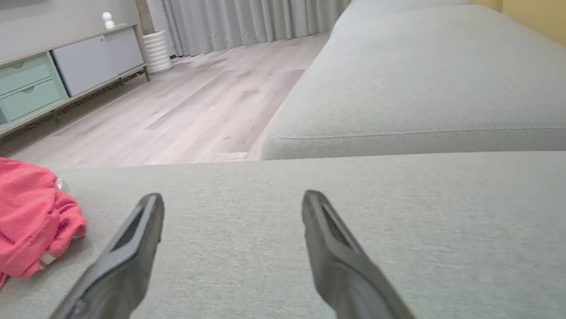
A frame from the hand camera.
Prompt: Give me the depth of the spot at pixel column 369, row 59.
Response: 79 centimeters

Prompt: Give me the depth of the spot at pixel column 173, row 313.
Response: 22 centimeters

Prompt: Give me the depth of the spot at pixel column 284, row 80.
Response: 219 centimeters

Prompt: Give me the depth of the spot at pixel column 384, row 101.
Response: 59 centimeters

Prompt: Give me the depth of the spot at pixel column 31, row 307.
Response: 24 centimeters

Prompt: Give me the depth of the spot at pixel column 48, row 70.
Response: 199 centimeters

